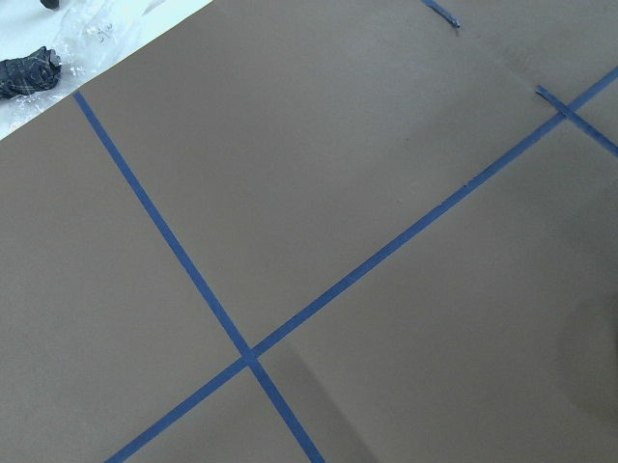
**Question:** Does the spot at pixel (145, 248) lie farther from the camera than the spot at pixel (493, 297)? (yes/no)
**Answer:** Yes.

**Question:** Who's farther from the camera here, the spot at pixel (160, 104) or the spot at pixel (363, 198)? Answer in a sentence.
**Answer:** Between the spot at pixel (160, 104) and the spot at pixel (363, 198), the object deeper in the scene is the spot at pixel (160, 104).

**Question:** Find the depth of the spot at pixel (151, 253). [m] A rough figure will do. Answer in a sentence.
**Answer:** The spot at pixel (151, 253) appears at a camera distance of 0.46 meters.

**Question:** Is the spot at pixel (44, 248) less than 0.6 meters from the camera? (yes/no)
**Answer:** Yes.

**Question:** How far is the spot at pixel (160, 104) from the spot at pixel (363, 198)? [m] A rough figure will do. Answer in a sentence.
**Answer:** Measured in 3D, the distance from the spot at pixel (160, 104) to the spot at pixel (363, 198) is 0.27 meters.

